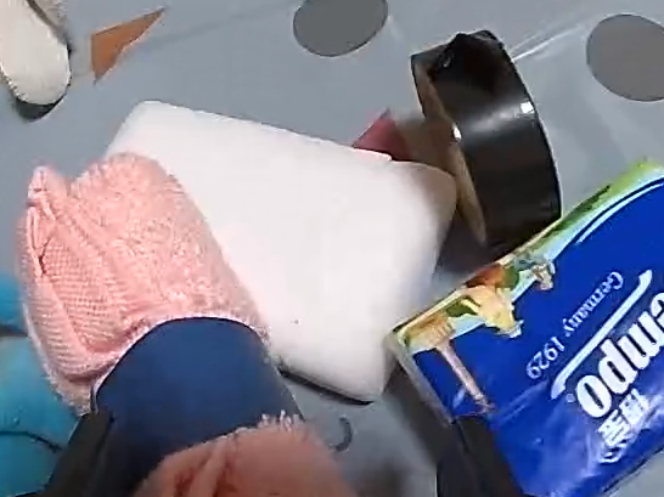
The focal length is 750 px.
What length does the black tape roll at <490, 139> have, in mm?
Looks like 47 mm.
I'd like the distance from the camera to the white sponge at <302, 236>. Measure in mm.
That's 167 mm.
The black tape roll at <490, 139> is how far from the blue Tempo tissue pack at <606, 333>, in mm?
My estimate is 45 mm.
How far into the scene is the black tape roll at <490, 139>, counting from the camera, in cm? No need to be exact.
14 cm or so.
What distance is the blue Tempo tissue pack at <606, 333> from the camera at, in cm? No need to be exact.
Looks like 14 cm.
